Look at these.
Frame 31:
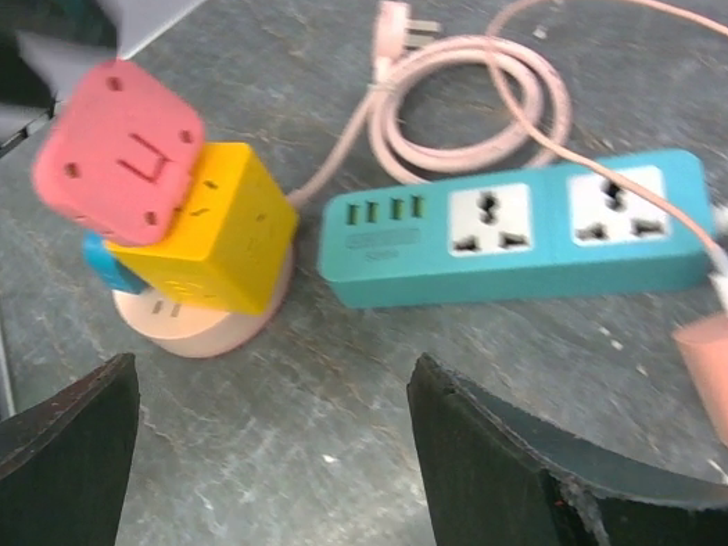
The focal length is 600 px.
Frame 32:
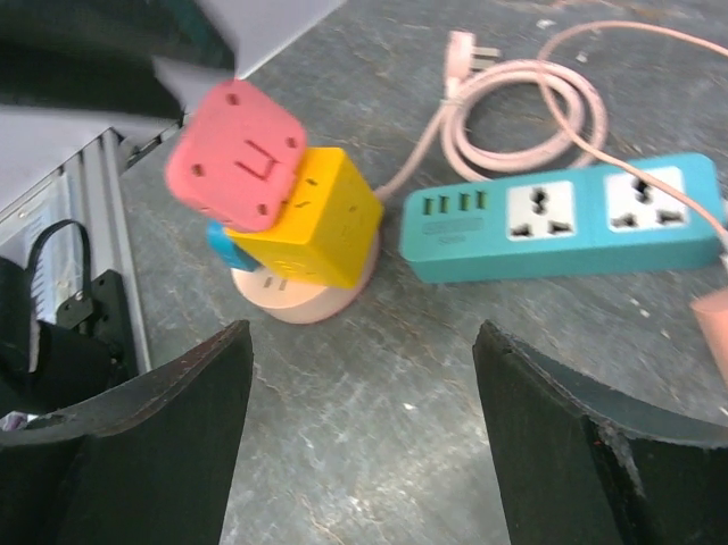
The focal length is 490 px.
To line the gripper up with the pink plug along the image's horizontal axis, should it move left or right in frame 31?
left
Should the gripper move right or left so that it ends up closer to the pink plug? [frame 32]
left
